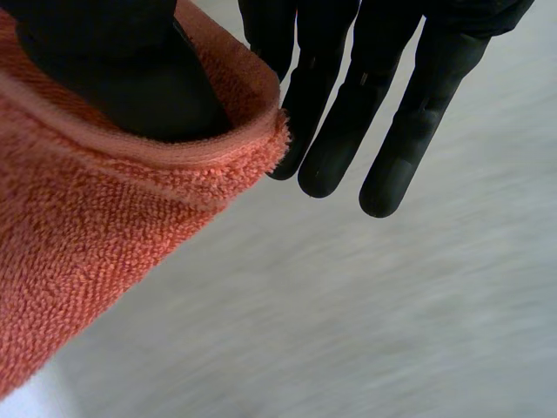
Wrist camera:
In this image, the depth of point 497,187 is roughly 59 cm.
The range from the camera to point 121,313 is 57 cm.
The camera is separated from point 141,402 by 59 cm.
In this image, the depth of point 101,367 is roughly 58 cm.
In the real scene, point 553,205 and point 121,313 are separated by 76 cm, point to point.
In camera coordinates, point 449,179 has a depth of 58 cm.
